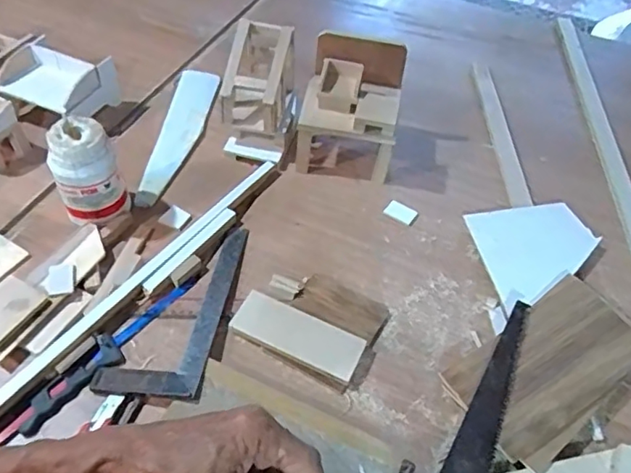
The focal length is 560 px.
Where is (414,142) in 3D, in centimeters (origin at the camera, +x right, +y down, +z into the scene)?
(15.2, -14.4, 86.6)

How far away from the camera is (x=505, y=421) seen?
57.2cm

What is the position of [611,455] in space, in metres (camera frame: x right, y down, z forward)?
(0.295, 0.218, 0.561)

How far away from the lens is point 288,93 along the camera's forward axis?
86.4 centimetres

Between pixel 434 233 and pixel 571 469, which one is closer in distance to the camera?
pixel 571 469

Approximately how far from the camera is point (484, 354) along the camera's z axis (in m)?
0.617

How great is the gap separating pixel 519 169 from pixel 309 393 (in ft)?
1.594

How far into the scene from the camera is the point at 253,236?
0.745 metres

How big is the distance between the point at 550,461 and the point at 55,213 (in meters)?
0.668

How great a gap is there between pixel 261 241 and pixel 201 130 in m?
0.231

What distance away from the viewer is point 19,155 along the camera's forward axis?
808mm

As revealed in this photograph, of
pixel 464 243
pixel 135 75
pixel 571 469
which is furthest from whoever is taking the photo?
pixel 135 75

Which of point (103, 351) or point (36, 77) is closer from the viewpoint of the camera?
point (103, 351)

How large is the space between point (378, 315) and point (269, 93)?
33.2 centimetres

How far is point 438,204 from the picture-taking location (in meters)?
0.794

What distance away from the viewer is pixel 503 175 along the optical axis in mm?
843

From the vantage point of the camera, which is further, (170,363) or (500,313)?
(500,313)

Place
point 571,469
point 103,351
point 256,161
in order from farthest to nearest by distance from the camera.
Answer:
point 256,161, point 103,351, point 571,469

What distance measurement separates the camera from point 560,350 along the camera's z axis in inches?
24.67

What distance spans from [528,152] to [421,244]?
0.870 feet

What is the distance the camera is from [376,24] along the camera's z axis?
3.573 feet

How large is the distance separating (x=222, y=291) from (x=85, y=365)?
16.9 cm

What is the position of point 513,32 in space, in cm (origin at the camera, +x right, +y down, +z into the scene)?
(38.6, -39.7, 109.7)
